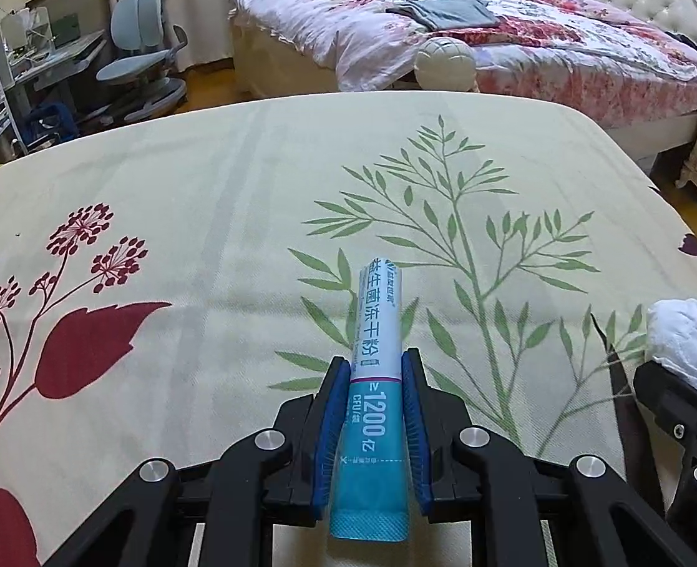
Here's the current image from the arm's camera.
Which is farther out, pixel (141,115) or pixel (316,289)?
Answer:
pixel (141,115)
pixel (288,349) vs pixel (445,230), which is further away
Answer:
pixel (445,230)
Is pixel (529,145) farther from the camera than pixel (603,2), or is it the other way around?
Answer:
pixel (603,2)
